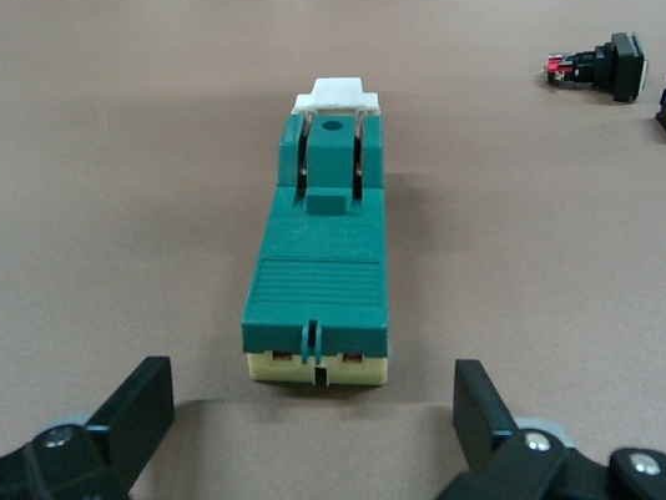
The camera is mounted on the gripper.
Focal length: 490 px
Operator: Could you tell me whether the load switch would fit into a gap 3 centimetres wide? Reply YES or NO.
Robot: NO
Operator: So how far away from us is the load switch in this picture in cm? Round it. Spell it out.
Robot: Seventeen centimetres
